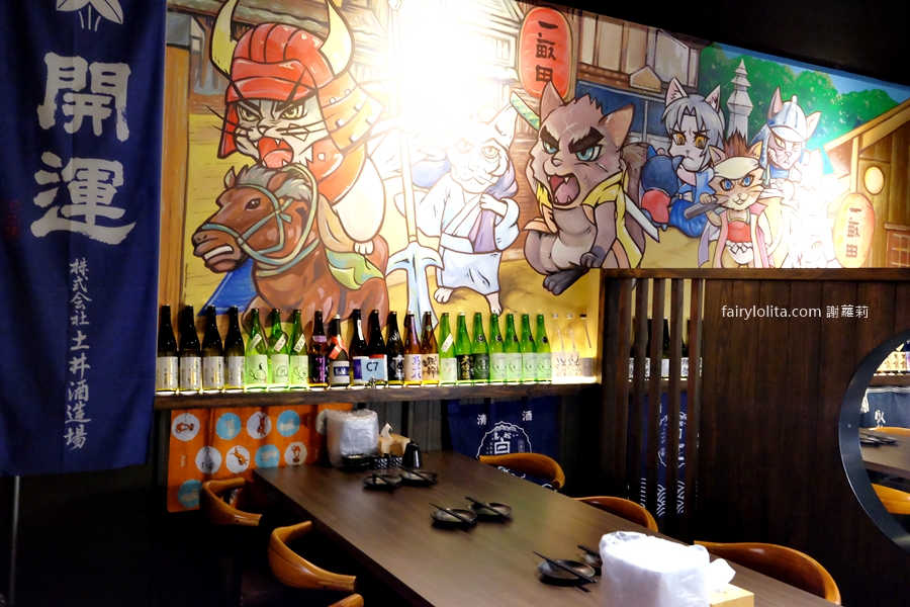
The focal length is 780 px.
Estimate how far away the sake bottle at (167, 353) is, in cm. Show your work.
Edge pixels: (166, 305), (166, 391)
Actual size ≈ 29.7 cm
Size in pixels = 391 − 305 = 86 px
Depth = focal length × actual size ÷ size in pixels = 780 × 29.7 ÷ 86 = 269.4 cm
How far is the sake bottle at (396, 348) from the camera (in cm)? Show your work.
Edge pixels: (393, 311), (397, 385)
Actual size ≈ 30.6 cm
Size in pixels = √((397 − 393)² + (385 − 311)²) = 74 px
Depth = focal length × actual size ÷ size in pixels = 780 × 30.6 ÷ 74 = 322.5 cm
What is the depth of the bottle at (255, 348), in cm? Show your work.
Edge pixels: (256, 308), (256, 388)
Actual size ≈ 29.1 cm
Size in pixels = 388 − 308 = 80 px
Depth = focal length × actual size ÷ size in pixels = 780 × 29.1 ÷ 80 = 283.7 cm
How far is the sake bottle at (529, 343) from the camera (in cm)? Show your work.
Edge pixels: (526, 313), (530, 382)
Actual size ≈ 30.4 cm
Size in pixels = √((530 − 526)² + (382 − 313)²) = 69 px
Depth = focal length × actual size ÷ size in pixels = 780 × 30.4 ÷ 69 = 343.7 cm
